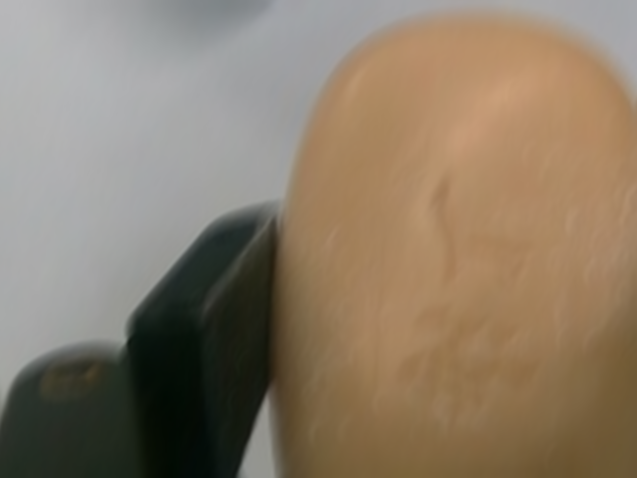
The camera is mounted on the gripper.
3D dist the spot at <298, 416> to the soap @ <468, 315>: 1 inch
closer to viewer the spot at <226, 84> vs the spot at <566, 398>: The spot at <566, 398>
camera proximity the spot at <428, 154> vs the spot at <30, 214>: The spot at <428, 154>
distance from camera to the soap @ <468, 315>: 3 inches
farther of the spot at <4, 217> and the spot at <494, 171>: The spot at <4, 217>
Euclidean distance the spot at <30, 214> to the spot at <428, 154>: 7 inches
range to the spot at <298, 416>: 3 inches
